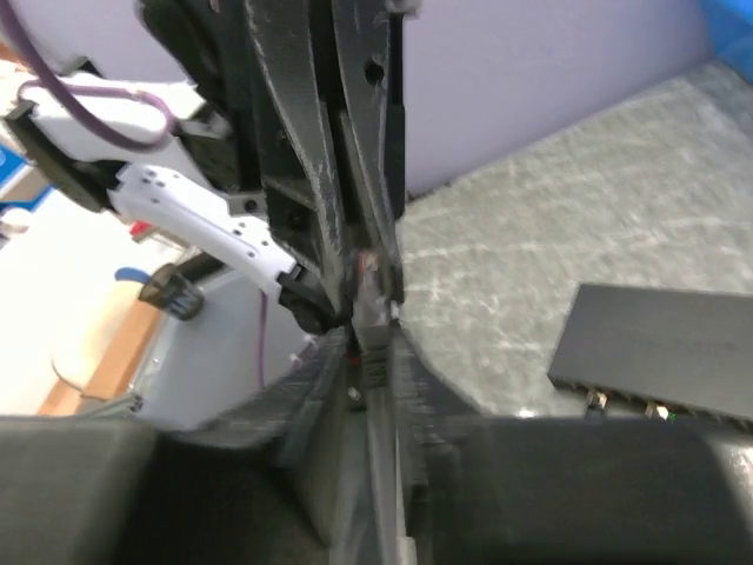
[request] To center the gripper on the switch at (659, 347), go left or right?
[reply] For the switch at (659, 347), it's right.
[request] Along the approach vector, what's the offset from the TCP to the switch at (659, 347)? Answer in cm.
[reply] That'd be 11.0 cm.
